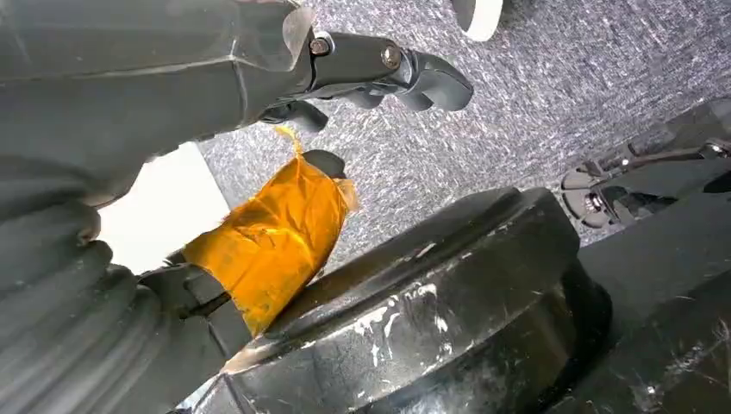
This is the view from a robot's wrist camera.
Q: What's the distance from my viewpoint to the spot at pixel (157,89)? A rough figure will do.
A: 7 cm
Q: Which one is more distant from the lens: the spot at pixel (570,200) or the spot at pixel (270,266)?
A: the spot at pixel (570,200)
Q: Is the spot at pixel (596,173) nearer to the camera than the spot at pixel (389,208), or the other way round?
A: the spot at pixel (596,173)
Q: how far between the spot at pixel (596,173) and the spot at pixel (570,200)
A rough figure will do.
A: 3 cm
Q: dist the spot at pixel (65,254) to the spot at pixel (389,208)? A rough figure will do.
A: 42 cm
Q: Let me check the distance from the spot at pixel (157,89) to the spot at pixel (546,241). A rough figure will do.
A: 8 cm
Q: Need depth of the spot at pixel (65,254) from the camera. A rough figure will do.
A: 6 cm
